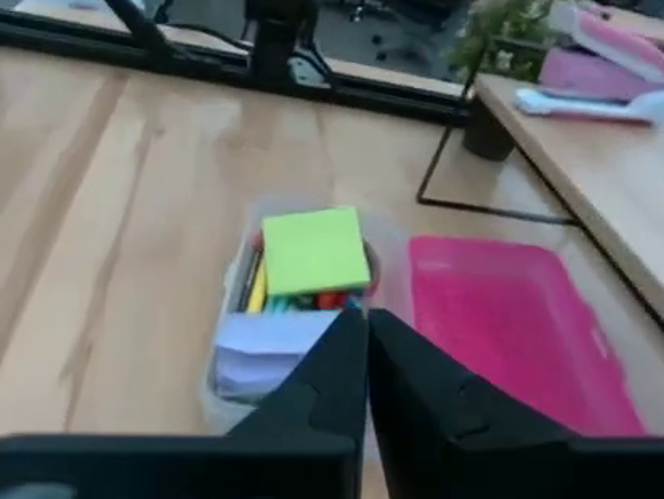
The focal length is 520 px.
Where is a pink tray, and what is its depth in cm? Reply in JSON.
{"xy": [501, 308], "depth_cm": 44.3}
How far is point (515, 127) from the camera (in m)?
0.407
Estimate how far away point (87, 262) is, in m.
0.387
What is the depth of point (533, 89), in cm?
46.6
